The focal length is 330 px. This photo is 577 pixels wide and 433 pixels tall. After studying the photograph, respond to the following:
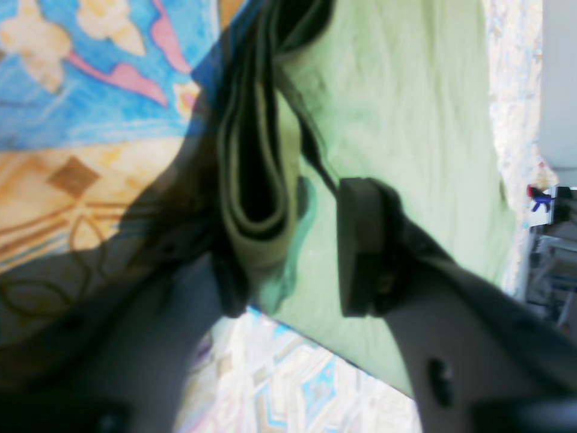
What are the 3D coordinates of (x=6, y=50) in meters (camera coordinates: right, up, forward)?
(-0.057, 0.034, 0.069)

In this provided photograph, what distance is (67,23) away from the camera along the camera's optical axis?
7.6 cm

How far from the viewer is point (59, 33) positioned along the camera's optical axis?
7.5 cm

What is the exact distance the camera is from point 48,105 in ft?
0.248

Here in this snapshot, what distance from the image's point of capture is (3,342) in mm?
76

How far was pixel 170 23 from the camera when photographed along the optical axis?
92 millimetres

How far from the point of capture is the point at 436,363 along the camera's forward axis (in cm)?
7.3

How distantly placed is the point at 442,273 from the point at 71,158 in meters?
0.091

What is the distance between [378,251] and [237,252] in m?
0.040

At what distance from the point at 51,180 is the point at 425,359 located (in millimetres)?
98

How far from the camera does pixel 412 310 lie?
0.083 m

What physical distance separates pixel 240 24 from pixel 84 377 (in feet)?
0.335

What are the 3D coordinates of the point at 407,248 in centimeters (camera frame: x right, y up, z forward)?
(3.1, -0.8, 8.3)

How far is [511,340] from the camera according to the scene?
0.176 ft

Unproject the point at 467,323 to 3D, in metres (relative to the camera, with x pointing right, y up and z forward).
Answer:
(0.036, -0.021, 0.063)

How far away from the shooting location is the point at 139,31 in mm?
86
